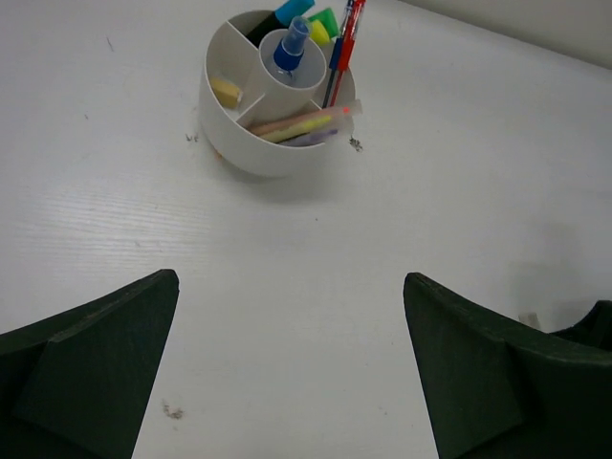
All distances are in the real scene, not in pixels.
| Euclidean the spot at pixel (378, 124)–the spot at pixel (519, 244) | 26 centimeters |
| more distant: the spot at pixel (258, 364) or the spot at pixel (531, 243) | The spot at pixel (531, 243) |
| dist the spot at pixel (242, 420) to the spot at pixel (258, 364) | 5 centimeters |
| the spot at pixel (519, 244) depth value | 52 centimeters |
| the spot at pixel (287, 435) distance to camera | 36 centimeters |
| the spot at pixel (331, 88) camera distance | 37 centimeters |
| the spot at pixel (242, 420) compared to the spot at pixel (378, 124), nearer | The spot at pixel (242, 420) |
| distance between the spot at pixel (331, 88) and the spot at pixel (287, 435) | 34 centimeters |
